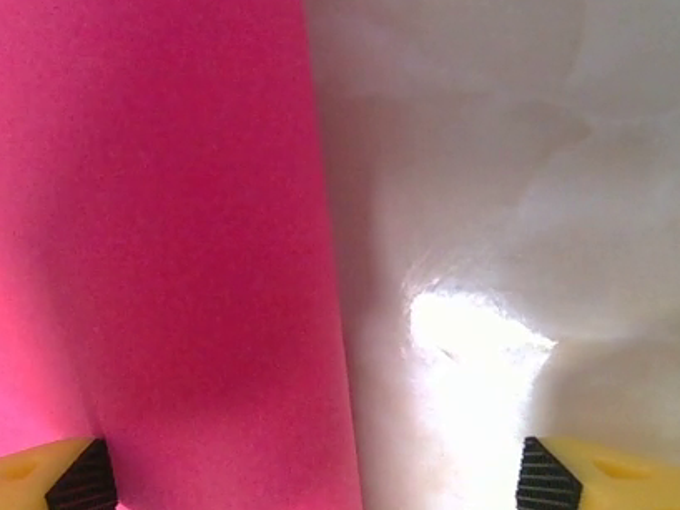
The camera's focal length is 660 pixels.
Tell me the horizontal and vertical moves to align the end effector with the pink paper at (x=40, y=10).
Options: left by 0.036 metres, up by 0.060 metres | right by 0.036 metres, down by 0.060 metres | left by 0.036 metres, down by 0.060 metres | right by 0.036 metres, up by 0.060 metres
left by 0.036 metres, up by 0.060 metres
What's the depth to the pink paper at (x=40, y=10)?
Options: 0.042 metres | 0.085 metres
0.085 metres
